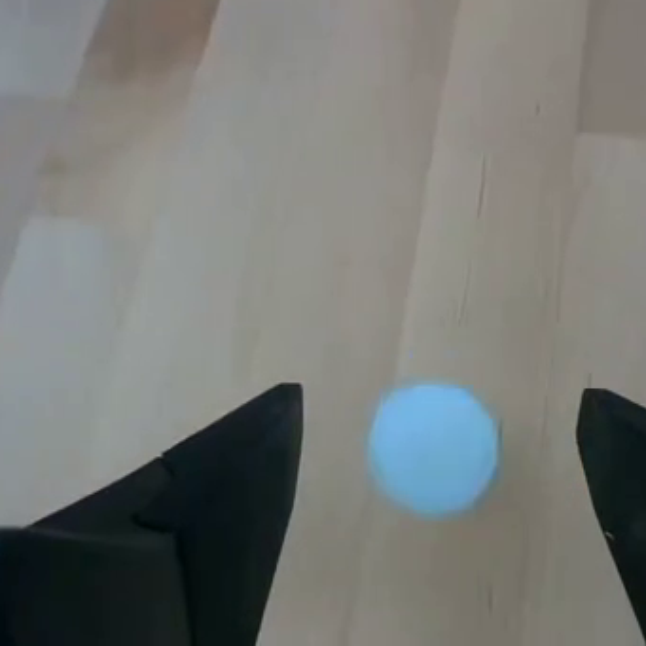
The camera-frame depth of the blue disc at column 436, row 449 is 12 centimeters.
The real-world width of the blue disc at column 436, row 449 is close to 3 centimeters.
